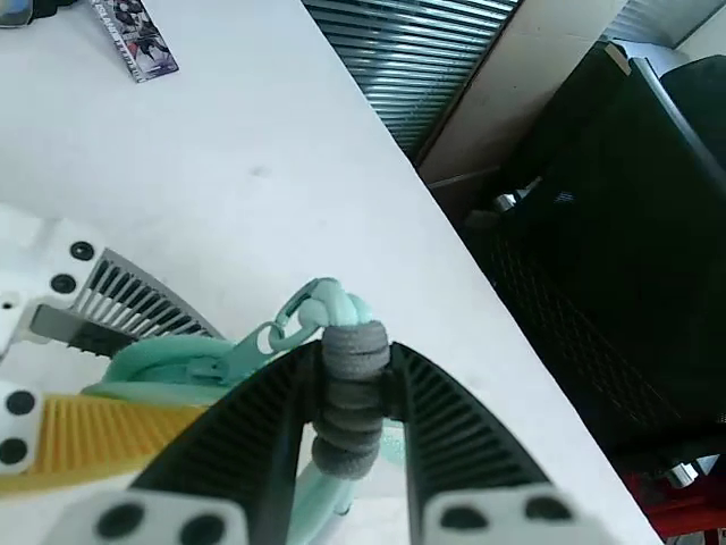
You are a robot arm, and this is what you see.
Prompt: From the camera's point of view, is the spot at pixel (682, 274) or the small printed card near (137, 39) farther away?
Response: spot at pixel (682, 274)

Prompt: What's the z-distance of the spot at pixel (286, 393) from the camera in inches?
Response: 4.2

Prompt: Checking: how far is the spot at pixel (695, 170) from my camera right now in inches?
Response: 22.5

Prompt: Which one is less deep in the scene, the spot at pixel (402, 182) or the spot at pixel (72, 439)?
Response: spot at pixel (72, 439)

Prompt: Please verify whether the lens is less than 20 in from the spot at pixel (169, 212).
Response: Yes.

